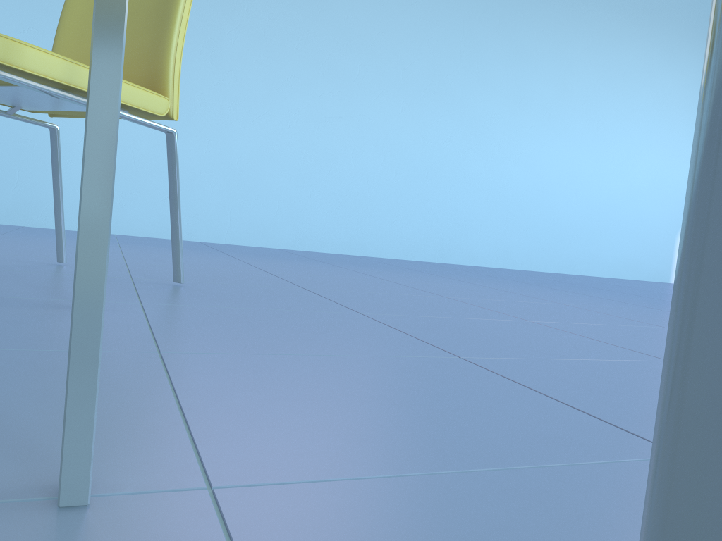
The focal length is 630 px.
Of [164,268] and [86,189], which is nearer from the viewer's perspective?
[86,189]

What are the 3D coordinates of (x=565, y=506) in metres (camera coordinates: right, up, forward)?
(0.13, -0.15, 0.39)

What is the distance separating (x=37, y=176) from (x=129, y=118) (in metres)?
2.05

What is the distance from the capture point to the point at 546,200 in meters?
3.78

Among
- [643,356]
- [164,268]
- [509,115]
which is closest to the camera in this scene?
[643,356]

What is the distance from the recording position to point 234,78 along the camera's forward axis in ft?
10.2

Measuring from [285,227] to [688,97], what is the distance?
2918 mm

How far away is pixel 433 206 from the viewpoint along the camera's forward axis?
139 inches

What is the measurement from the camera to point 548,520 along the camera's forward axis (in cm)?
37

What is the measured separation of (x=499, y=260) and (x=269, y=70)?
5.56 ft

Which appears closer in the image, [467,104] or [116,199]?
[116,199]

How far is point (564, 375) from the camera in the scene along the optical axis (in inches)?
31.4

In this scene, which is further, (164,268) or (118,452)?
(164,268)

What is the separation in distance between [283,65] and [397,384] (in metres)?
2.81

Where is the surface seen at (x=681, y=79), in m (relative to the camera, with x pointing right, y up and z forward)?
(2.15, 1.28, 4.19)

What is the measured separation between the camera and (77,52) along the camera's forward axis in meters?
1.33

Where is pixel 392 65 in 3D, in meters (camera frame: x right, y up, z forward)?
(0.17, 1.10, 3.37)

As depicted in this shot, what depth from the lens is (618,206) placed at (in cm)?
396

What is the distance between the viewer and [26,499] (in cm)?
33

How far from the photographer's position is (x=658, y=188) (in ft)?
13.4

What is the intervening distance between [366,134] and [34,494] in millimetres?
3150

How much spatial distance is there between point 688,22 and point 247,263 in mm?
3758

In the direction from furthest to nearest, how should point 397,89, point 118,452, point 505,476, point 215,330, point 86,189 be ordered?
point 397,89
point 215,330
point 505,476
point 118,452
point 86,189
